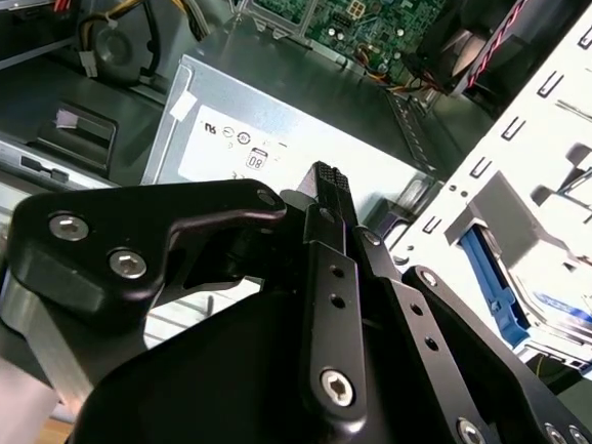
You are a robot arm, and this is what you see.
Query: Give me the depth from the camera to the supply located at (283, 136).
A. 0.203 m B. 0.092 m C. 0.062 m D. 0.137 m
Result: A
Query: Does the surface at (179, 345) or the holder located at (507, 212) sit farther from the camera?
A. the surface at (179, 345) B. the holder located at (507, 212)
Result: B
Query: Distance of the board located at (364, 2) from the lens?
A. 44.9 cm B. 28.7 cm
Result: B
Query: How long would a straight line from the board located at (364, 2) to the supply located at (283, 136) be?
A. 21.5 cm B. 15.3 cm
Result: B
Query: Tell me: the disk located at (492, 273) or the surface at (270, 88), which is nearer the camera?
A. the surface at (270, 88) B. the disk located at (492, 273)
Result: A
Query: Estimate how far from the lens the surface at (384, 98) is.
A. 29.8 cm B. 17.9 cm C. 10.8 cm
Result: A
